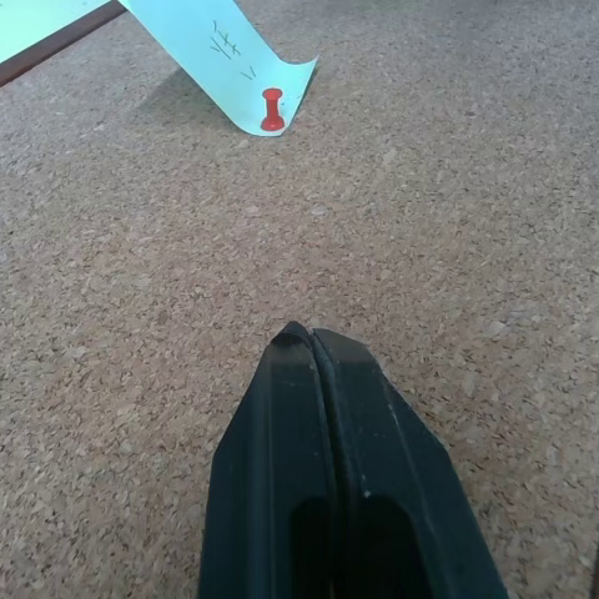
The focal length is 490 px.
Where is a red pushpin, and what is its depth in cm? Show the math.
Location: (270, 110)
Edges: (272, 87), (272, 130)
Size in the image = 130 − 87 = 43 px
Physical size ≈ 1.4 cm
Depth = focal length × physical size ÷ size in the image = 490 × 1.4 ÷ 43 = 16.0 cm
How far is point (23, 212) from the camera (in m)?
0.16
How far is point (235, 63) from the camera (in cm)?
18.2
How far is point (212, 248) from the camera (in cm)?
13.4
